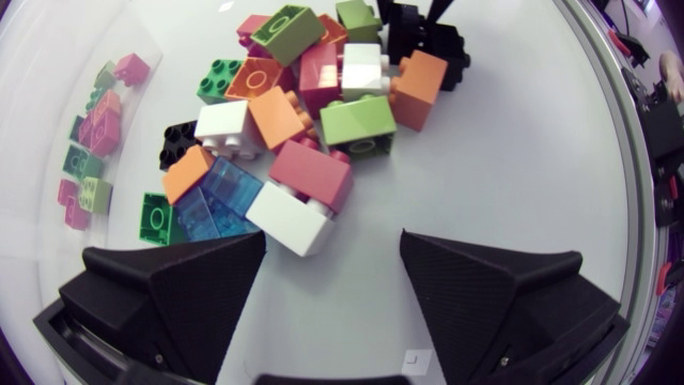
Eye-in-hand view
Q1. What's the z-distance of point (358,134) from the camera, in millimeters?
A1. 104 mm

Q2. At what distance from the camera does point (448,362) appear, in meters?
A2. 0.057 m

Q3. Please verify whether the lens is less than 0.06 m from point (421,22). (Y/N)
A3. N

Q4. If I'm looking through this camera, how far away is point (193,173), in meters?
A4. 0.111 m

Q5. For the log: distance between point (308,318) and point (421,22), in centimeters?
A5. 18.5 cm

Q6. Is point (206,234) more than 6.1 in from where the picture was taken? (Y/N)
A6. N

